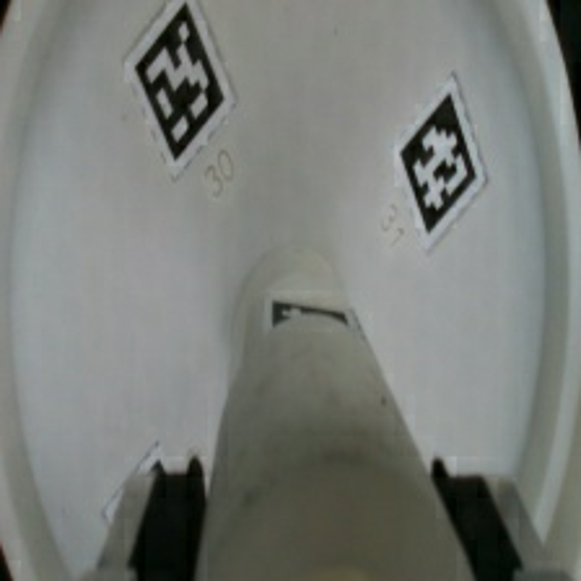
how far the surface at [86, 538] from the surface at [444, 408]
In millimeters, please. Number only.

137

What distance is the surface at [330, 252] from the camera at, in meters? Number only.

0.147

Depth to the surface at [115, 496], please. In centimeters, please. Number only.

15.1

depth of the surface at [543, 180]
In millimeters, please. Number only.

148

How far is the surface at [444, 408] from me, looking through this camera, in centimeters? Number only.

15.9

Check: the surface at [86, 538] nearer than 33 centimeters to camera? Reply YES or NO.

YES

